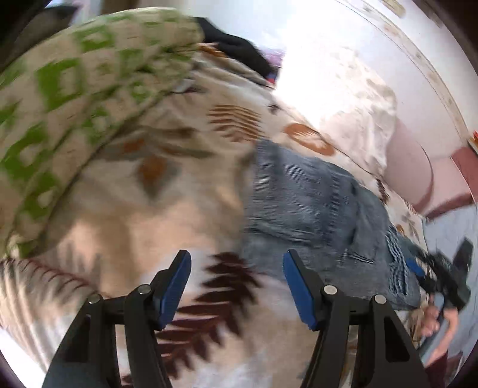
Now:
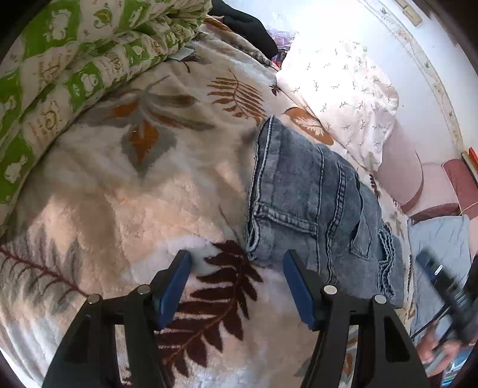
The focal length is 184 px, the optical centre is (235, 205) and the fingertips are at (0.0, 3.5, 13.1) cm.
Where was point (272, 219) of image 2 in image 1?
[266, 231]
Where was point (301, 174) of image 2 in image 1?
[293, 189]
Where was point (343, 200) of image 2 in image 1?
[337, 208]
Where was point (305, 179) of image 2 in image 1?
[297, 193]
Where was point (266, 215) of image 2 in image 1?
[260, 228]
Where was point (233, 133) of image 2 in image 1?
[230, 158]
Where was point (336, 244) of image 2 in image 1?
[335, 250]
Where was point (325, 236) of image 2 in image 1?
[320, 243]
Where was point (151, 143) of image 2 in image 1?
[158, 173]
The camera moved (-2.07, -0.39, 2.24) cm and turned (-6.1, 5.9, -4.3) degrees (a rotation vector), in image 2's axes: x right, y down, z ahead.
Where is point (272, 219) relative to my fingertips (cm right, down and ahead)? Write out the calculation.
Match in image 1: (266, 231)
Lens distortion: small
With the camera's turn undone = (266, 231) rotated by (6.1, -5.9, 4.3) degrees = (245, 213)
Disparity in x = 245 - 272 = -27 px
Pixels from centre = 245 - 235 = 10 px
Depth = (focal length * move right - pixels from centre * move ahead) / disparity = (184 * (-2.07) - 10 * 2.24) / (-27) = (-380.88 - 22.4) / (-27) = -403.28 / (-27) = 14.9 cm
Right of the camera = (x - centre x) * depth / focal length = (272 - 235) * 14.9 / 184 = 3.0 cm
Down from the camera = (y - centre y) * depth / focal length = (219 - 205) * 14.9 / 184 = 1.1 cm
Offset = (right, down, depth) - fingertips = (3.0, 1.1, 14.9) - (0.0, 3.5, 13.1) = (3.0, -2.4, 1.8) cm
Is that point where the fingertips would close? no
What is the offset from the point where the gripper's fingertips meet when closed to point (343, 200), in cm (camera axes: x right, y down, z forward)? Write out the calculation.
Match in image 1: (337, 208)
Lens distortion: too large to triangulate
Estimated depth ~ 18.4 cm
Right of the camera ~ 12.3 cm
Down from the camera ~ -0.5 cm
Offset = (right, down, depth) - fingertips = (12.3, -0.5, 18.4) - (0.0, 3.5, 13.1) = (12.3, -4.0, 5.3) cm
Is that point where the fingertips would close? no
